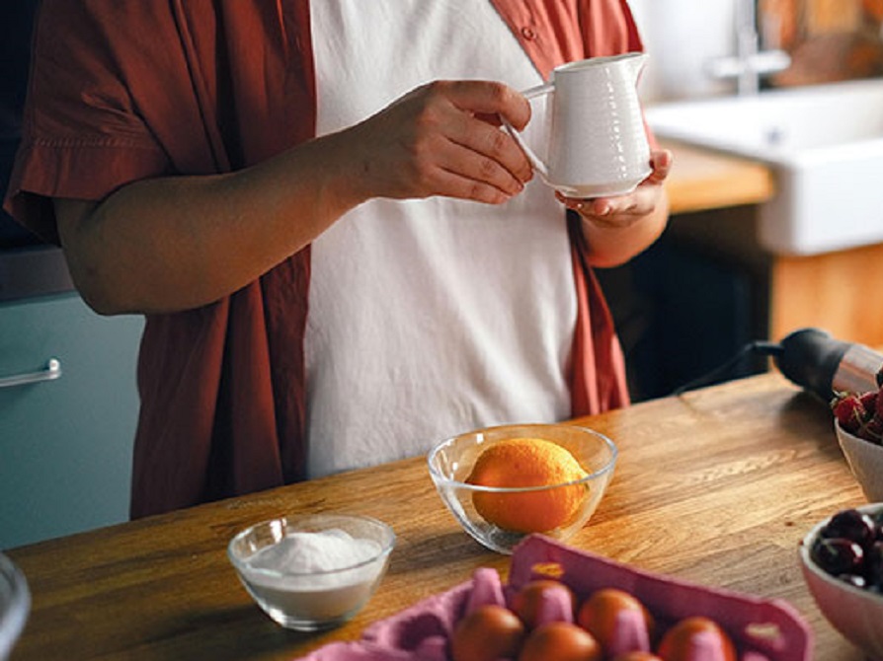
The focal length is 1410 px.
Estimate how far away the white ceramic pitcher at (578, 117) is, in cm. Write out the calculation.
Endpoints: (580, 60), (580, 200)
True size ~ 12.2 cm
Size in pixels = 200 - 60 = 140 px
Depth = focal length * true size / size in pixels = 1410 * 12.2 / 140 = 122.9 cm
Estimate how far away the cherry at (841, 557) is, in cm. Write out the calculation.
Endpoints: (812, 557), (864, 557)
True size ~ 3.4 cm
Size in pixels = 864 - 812 = 52 px
Depth = focal length * true size / size in pixels = 1410 * 3.4 / 52 = 92.2 cm
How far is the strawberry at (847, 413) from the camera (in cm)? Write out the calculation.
Endpoints: (849, 392), (849, 433)
True size ~ 3.3 cm
Size in pixels = 433 - 392 = 41 px
Depth = focal length * true size / size in pixels = 1410 * 3.3 / 41 = 113.5 cm
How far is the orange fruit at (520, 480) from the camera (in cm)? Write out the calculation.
Endpoints: (466, 479), (585, 478)
True size ~ 9.5 cm
Size in pixels = sqrt((585 - 466)**2 + (479 - 478)**2) = 119 px
Depth = focal length * true size / size in pixels = 1410 * 9.5 / 119 = 112.6 cm
